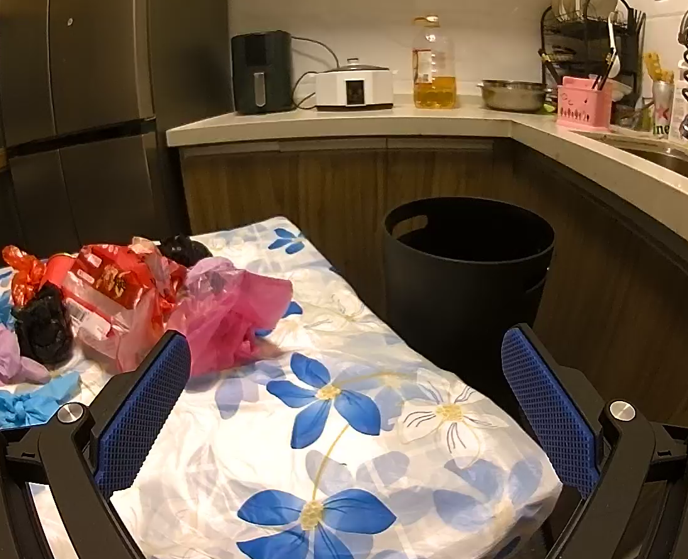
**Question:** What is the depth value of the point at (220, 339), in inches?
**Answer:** 12.8 in

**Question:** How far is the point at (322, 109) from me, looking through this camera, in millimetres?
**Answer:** 1207 mm

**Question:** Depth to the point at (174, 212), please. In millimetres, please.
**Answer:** 1069 mm

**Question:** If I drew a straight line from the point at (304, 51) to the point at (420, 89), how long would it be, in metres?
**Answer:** 0.508 m

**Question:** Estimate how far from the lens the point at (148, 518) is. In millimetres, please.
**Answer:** 206 mm

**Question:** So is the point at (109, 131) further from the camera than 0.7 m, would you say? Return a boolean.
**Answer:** True

